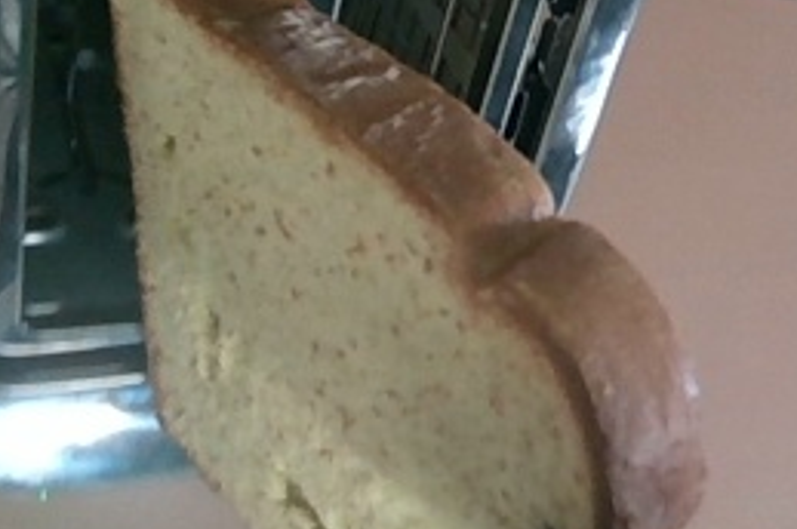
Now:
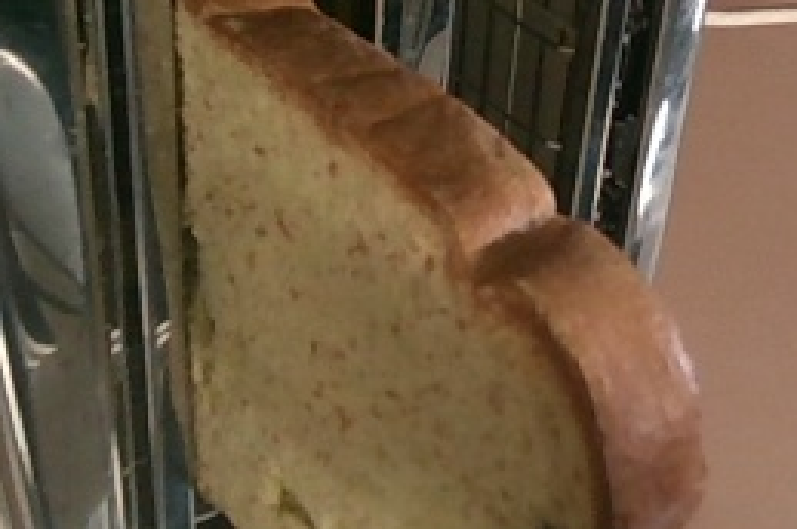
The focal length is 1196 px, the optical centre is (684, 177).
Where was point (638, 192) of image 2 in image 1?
[563, 96]
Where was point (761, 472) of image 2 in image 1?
[725, 459]
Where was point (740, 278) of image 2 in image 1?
[740, 256]
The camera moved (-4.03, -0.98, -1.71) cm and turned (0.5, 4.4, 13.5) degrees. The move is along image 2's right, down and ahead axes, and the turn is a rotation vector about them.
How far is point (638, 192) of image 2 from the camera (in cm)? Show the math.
Same point in image 1: (563, 96)
Lens distortion: small
With the camera's turn undone = (563, 96) rotated by (-0.5, -4.4, -13.5) degrees = (456, 147)
Shift in x = 456 - 638 = -182 px
Pixels from centre = 456 - 684 = -228 px
Depth = (focal length * move right - pixels from centre * move ahead) / shift = (1196 * (-4.03) - (-228) * (-1.71)) / (-182) = (-4819.88 - 389.88) / (-182) = -5209.76 / (-182) = 28.6 cm
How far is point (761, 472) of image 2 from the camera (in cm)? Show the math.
Same point in image 1: (725, 459)
Lens distortion: small
With the camera's turn undone = (725, 459) rotated by (-0.5, -4.4, -13.5) degrees = (700, 463)
Shift in x = 700 - 761 = -61 px
Pixels from centre = 700 - 684 = 16 px
Depth = (focal length * move right - pixels from centre * move ahead) / shift = (1196 * (-4.03) - 16 * (-1.71)) / (-61) = (-4819.88 - (-27.36)) / (-61) = -4792.52 / (-61) = 78.6 cm
